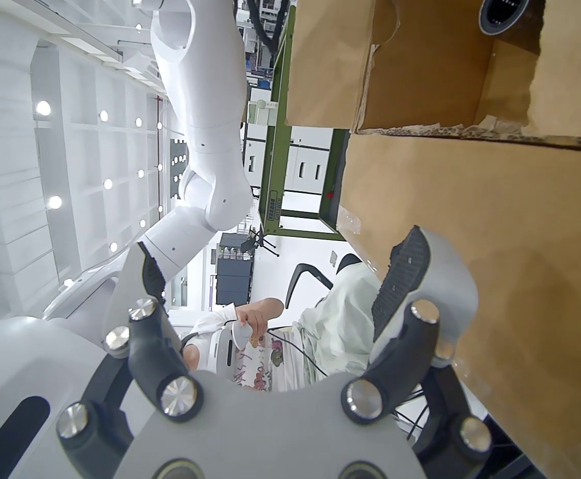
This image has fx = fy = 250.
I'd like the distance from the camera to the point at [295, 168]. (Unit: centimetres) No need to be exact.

~194 centimetres.

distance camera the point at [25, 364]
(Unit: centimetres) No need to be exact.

~18 centimetres.

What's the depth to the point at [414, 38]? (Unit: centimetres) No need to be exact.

~25 centimetres.

